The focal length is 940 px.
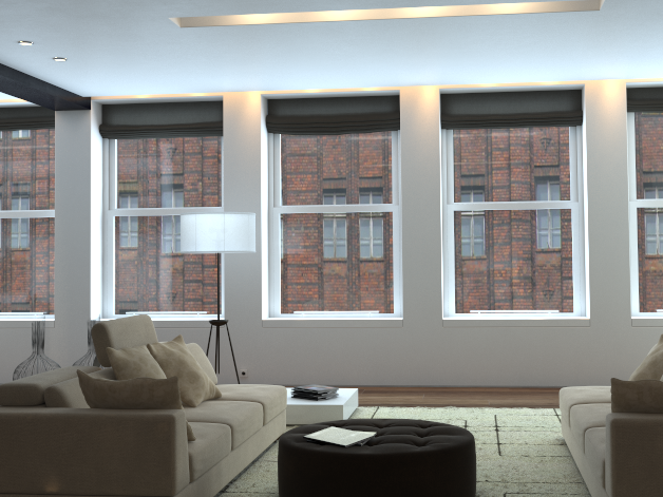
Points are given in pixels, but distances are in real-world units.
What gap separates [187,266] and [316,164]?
177cm

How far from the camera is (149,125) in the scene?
398 inches

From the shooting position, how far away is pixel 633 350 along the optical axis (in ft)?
29.8

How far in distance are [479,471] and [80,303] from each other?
563 centimetres

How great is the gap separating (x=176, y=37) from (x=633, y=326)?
202 inches

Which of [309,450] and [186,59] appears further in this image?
[186,59]

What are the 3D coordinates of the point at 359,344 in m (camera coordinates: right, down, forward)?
(0.28, 0.97, 9.49)

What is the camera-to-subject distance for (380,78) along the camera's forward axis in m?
8.83

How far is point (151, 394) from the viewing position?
14.7 feet

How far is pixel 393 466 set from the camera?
178 inches

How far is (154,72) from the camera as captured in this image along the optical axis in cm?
848

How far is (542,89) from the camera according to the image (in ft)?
30.9

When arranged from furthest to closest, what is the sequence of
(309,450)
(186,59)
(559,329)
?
(559,329) → (186,59) → (309,450)

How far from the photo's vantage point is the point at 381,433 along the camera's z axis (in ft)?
16.7

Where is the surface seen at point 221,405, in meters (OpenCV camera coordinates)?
(-0.68, 0.98, 5.89)

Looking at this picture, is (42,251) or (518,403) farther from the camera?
(42,251)

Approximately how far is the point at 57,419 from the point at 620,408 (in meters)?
2.59

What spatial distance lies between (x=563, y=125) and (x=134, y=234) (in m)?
4.69

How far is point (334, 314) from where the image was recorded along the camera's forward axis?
9.86 meters

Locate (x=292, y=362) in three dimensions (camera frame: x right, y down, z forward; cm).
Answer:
(-39, 116, 959)

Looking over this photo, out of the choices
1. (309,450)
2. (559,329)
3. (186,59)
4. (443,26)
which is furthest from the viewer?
(559,329)

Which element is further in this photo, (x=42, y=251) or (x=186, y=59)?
(x=42, y=251)

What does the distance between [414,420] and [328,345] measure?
415 centimetres
